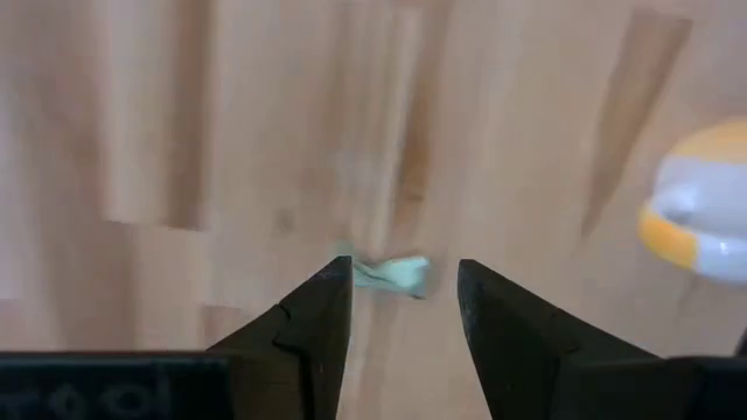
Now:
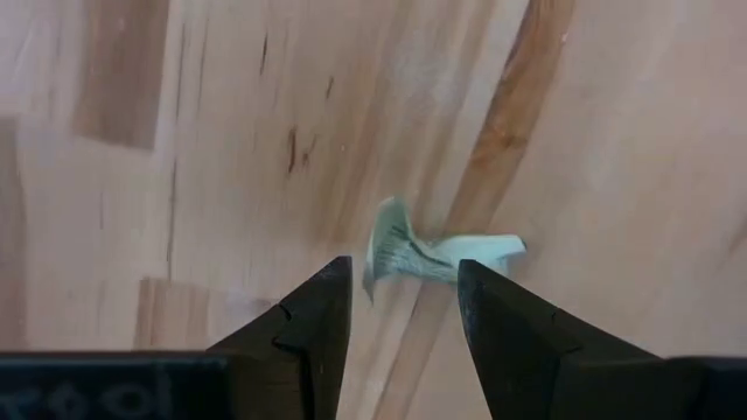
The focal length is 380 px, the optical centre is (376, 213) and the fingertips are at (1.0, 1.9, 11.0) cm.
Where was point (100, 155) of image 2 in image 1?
[179, 237]
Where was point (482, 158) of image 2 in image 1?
[398, 210]
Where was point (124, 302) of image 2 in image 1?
[190, 322]
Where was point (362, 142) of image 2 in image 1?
[321, 211]
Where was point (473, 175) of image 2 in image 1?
[393, 221]
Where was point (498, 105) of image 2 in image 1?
[402, 178]
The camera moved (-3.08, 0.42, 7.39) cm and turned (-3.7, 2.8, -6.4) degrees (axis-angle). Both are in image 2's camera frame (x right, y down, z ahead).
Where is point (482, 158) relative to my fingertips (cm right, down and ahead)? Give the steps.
Match in image 1: (398, 210)
Lens distortion: small
Without the rotation = (398, 210) rotated by (3.7, -2.8, 6.4) degrees = (381, 187)
Disparity in x = 381 − 482 = -101 px
Pixels from centre = 381 − 376 = 5 px
Depth = (focal length × move right − pixels from centre × move ahead) / disparity = (380 × (-3.08) − 5 × 7.39) / (-101) = (-1170.4 − 36.95) / (-101) = -1207.35 / (-101) = 12.0 cm
Right of the camera = (x − centre x) × depth / focal length = (482 − 376) × 12.0 / 380 = 3.3 cm
Down from the camera = (y − centre y) × depth / focal length = (158 − 213) × 12.0 / 380 = -1.7 cm
Offset = (right, down, depth) − fingertips = (3.3, -1.7, 12.0) − (1.0, 1.9, 11.0) = (2.3, -3.6, 1.0) cm
Between the fingers? no
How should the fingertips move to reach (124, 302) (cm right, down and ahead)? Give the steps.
Match in image 1: (190, 322)
Lens distortion: small
Without the rotation = (190, 322) rotated by (3.7, -2.8, 6.4) degrees = (160, 276)
Disparity in x = 160 − 124 = 36 px
Pixels from centre = 160 − 376 = -216 px
Depth = (focal length × move right − pixels from centre × move ahead) / disparity = (380 × (-3.08) − (-216) × 7.39) / 36 = (-1170.4 − (-1596.24)) / 36 = 425.84 / 36 = 11.8 cm
Right of the camera = (x − centre x) × depth / focal length = (124 − 376) × 11.8 / 380 = -7.8 cm
Down from the camera = (y − centre y) × depth / focal length = (302 − 213) × 11.8 / 380 = 2.8 cm
Offset = (right, down, depth) − fingertips = (-7.8, 2.8, 11.8) − (1.0, 1.9, 11.0) = (-8.8, 0.9, 0.8) cm
Between the fingers? no
